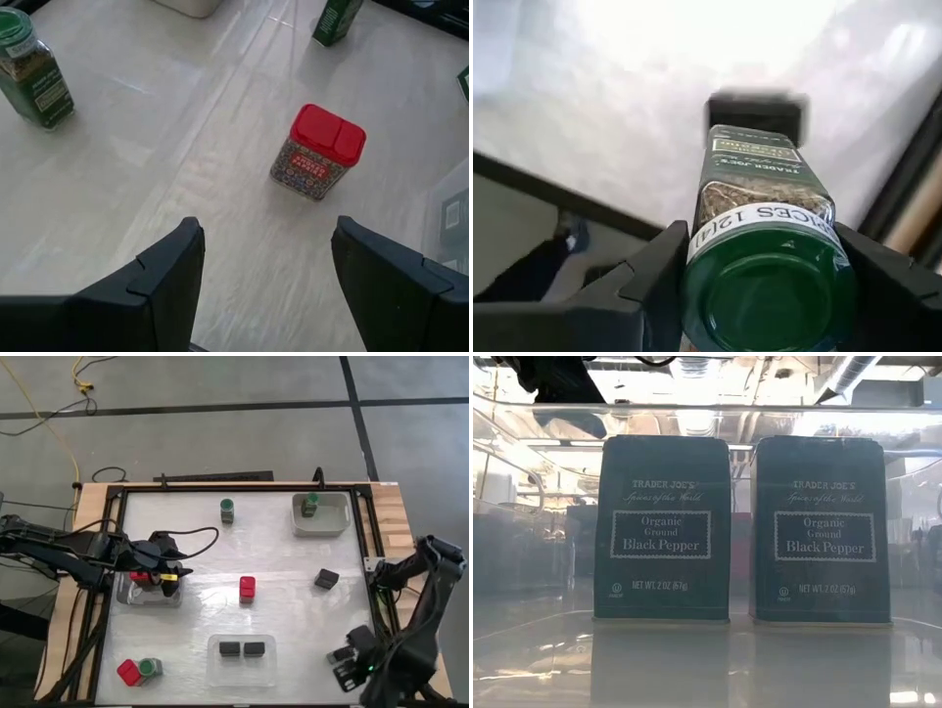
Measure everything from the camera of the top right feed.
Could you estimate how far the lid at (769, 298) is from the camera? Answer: 0.077 m
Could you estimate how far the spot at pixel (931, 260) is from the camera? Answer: 0.266 m
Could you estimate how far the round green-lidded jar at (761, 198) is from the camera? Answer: 0.091 m
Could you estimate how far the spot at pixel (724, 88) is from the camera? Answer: 0.265 m
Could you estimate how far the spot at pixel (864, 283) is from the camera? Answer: 0.077 m
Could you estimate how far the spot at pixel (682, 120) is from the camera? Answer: 0.276 m
